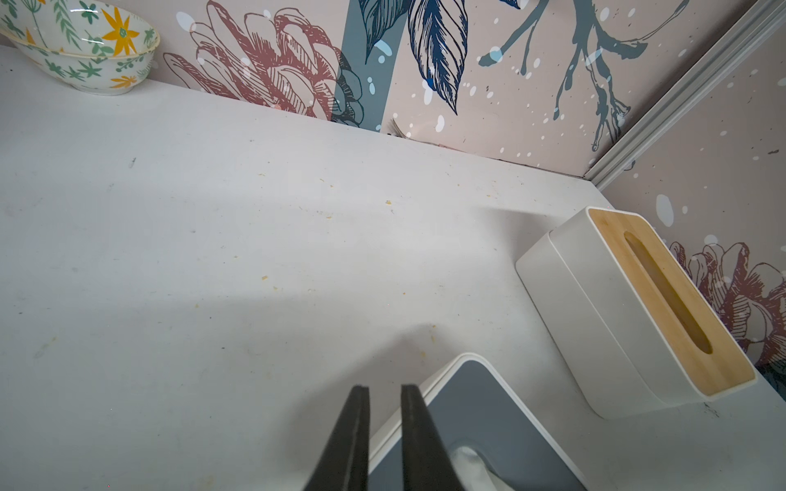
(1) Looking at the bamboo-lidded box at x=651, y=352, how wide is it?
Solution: My estimate is 5.9 inches.
